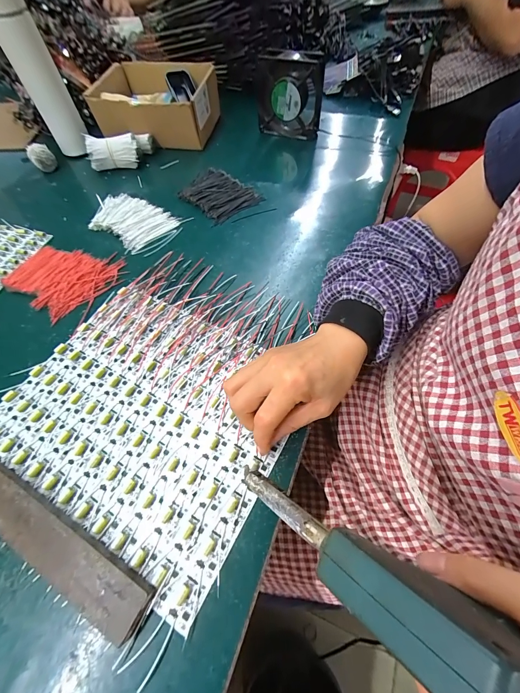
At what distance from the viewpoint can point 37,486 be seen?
269 millimetres

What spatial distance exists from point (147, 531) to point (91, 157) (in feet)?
2.111

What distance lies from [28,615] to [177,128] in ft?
2.354

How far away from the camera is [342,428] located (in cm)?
35.3

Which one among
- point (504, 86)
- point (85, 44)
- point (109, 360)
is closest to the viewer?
point (109, 360)

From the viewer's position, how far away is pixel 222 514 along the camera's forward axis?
250 mm

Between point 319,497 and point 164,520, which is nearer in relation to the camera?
point 164,520

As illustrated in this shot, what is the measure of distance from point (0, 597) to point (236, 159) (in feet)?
2.342

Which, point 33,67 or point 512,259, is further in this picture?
point 33,67

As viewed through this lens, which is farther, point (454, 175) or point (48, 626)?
point (454, 175)

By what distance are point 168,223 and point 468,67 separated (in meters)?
1.041

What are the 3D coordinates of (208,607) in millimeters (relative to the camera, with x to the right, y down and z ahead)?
(-39, 199, 220)

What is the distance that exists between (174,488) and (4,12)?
77.5 centimetres

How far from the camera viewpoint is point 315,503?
0.355m

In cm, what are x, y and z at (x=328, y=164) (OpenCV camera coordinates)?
(13.0, -34.6, 54.6)

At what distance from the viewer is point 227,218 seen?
0.473 m

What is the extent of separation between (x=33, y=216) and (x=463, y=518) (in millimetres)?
750

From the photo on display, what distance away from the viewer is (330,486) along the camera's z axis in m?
0.335

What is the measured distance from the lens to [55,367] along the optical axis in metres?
0.340

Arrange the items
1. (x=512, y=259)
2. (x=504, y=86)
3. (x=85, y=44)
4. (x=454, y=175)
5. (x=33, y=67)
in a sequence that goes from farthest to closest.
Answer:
(x=454, y=175)
(x=504, y=86)
(x=85, y=44)
(x=33, y=67)
(x=512, y=259)

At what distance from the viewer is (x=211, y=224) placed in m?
0.471

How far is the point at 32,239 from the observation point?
47.1 cm

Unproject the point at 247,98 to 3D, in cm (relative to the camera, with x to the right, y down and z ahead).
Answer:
(-2.8, -55.9, 64.8)
